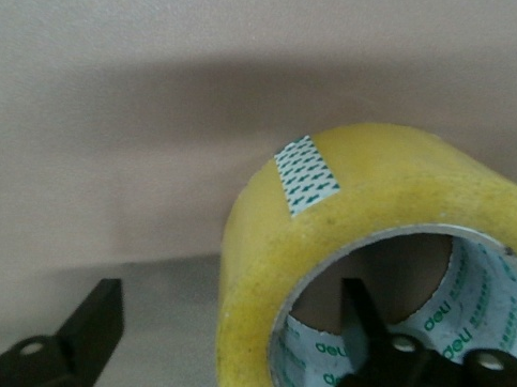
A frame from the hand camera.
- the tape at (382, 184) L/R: right
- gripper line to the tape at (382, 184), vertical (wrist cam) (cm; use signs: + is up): +5
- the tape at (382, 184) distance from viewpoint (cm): 11
